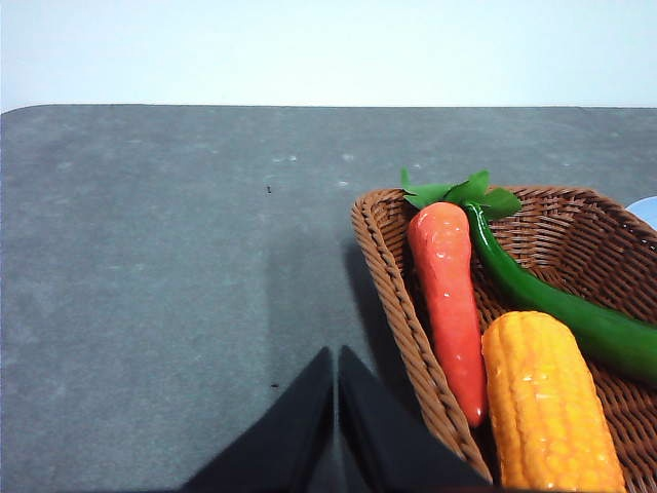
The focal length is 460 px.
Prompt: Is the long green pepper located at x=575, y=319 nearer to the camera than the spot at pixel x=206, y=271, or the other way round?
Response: long green pepper located at x=575, y=319

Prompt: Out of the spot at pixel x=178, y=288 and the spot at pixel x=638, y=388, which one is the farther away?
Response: spot at pixel x=178, y=288

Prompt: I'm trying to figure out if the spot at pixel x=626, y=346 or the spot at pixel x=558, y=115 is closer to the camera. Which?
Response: spot at pixel x=626, y=346

